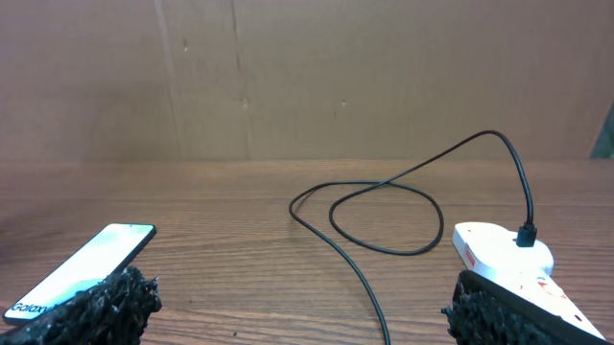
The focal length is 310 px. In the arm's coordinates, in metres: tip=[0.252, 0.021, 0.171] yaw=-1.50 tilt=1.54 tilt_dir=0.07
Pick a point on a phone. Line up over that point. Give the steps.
Phone: pixel (82, 269)
Going straight down, the gripper lands: below the image
Error right in the image ≈ -0.268 m
Error up in the image ≈ 0.198 m
Image right, in the arm's axes = (cos(yaw), sin(yaw)) = (cos(-1.50), sin(-1.50)) = (0.071, -0.997)
Image up, in the arm's axes = (-sin(yaw), cos(yaw)) = (0.997, 0.071)
Move = error right × image right + error up × image up = -0.268 × (0.071, -0.997) + 0.198 × (0.997, 0.071) = (0.178, 0.281) m
New position = tip + move = (0.252, 0.021) + (0.178, 0.281) = (0.430, 0.302) m
Length of the move = √(0.178² + 0.281²) = 0.333 m
Lined up already (within 0.02 m)? 0.333 ≥ 0.02, so no
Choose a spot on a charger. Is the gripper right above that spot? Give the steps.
Charger: pixel (527, 192)
Going straight down, the gripper lands: below the image
Error right in the image ≈ 0.203 m
Error up in the image ≈ 0.181 m
Image right, in the arm's axes = (cos(yaw), sin(yaw)) = (cos(-1.50), sin(-1.50)) = (0.071, -0.997)
Image up, in the arm's axes = (-sin(yaw), cos(yaw)) = (0.997, 0.071)
Move = error right × image right + error up × image up = 0.203 × (0.071, -0.997) + 0.181 × (0.997, 0.071) = (0.195, -0.190) m
New position = tip + move = (0.252, 0.021) + (0.195, -0.190) = (0.447, -0.169) m
Length of the move = √(0.195² + (-0.190)²) = 0.272 m
Lined up (within 0.02 m)? 0.272 ≥ 0.02, so no
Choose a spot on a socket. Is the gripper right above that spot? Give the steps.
Socket: pixel (503, 254)
Going straight down, the gripper lands: below the image
Error right in the image ≈ 0.178 m
Error up in the image ≈ 0.154 m
Image right, in the arm's axes = (cos(yaw), sin(yaw)) = (cos(-1.50), sin(-1.50)) = (0.071, -0.997)
Image up, in the arm's axes = (-sin(yaw), cos(yaw)) = (0.997, 0.071)
Move = error right × image right + error up × image up = 0.178 × (0.071, -0.997) + 0.154 × (0.997, 0.071) = (0.166, -0.167) m
New position = tip + move = (0.252, 0.021) + (0.166, -0.167) = (0.418, -0.146) m
Length of the move = √(0.166² + (-0.167)²) = 0.235 m
Lined up (within 0.02 m)? 0.235 ≥ 0.02, so no
